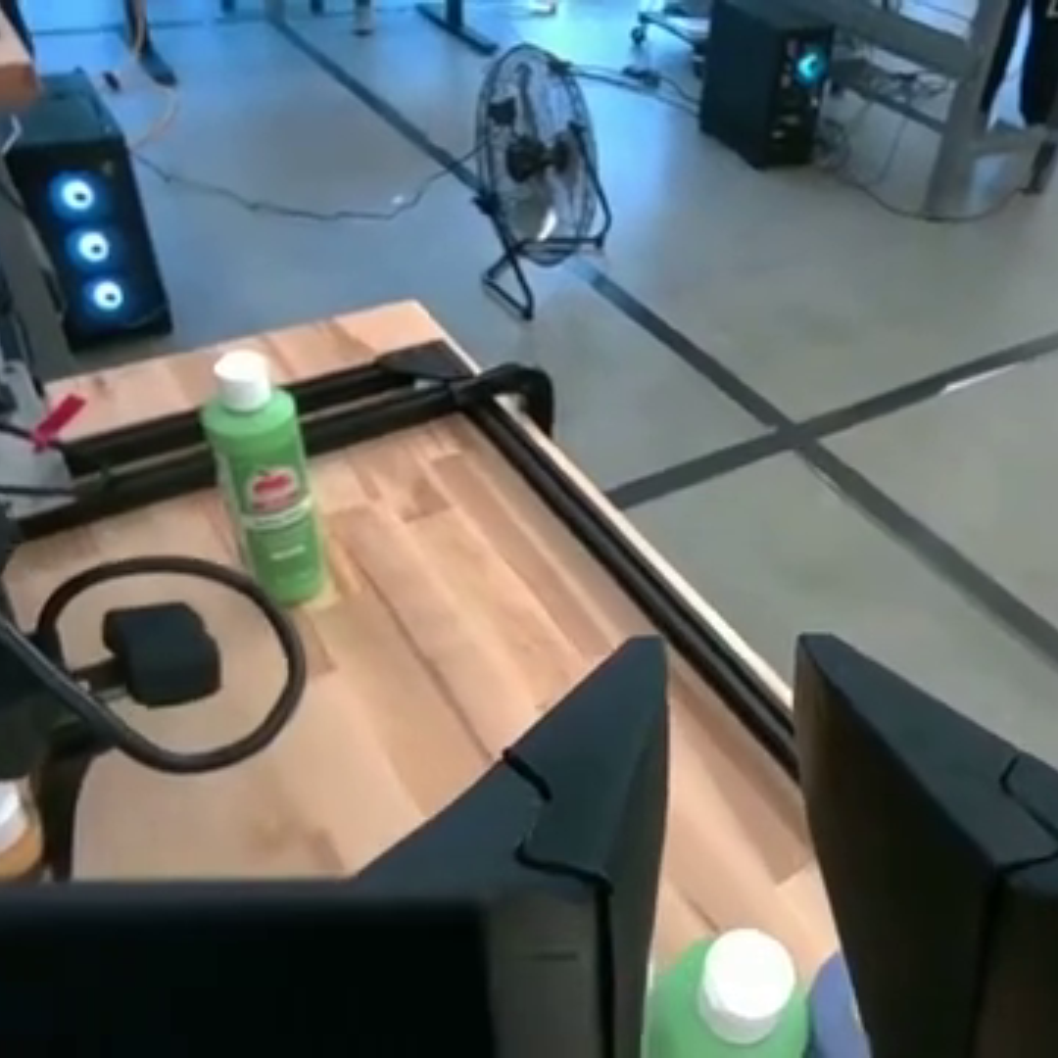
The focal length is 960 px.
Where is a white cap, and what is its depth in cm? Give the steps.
Pixel: (745, 994)
Edges: (706, 963), (784, 1011)
Size in the image = sqrt((784 - 706)**2 + (1011 - 963)**2) = 92 px
Actual size ~ 2.7 cm
Depth = focal length * actual size / size in the image = 960 * 2.7 / 92 = 28.2 cm
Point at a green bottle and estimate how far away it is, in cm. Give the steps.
Pixel: (248, 415)
Edges: (221, 488), (307, 467)
Size in the image = sqrt((307 - 221)**2 + (488 - 467)**2) = 89 px
Actual size ~ 4.8 cm
Depth = focal length * actual size / size in the image = 960 * 4.8 / 89 = 51.8 cm
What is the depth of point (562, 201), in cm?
269.2
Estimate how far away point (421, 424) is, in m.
0.76
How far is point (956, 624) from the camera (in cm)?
187.3
